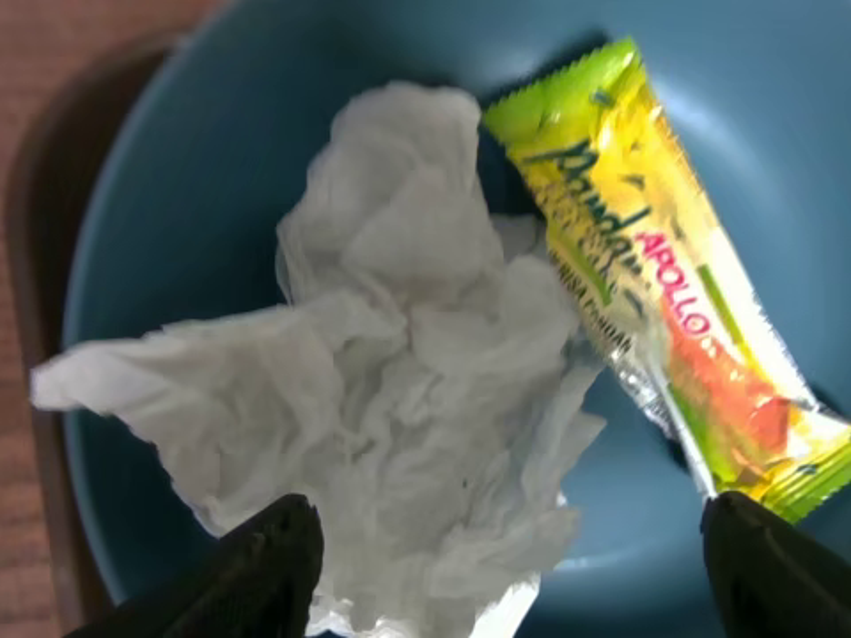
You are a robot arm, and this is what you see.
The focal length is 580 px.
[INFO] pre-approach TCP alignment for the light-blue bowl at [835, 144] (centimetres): right 9, up 5
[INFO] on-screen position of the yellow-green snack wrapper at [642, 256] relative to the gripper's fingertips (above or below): above
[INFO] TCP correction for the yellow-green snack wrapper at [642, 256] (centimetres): right 3, up 2
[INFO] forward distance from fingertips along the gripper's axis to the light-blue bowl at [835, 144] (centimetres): 9
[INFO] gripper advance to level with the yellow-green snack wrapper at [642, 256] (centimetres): 6
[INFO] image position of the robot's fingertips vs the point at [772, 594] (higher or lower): higher
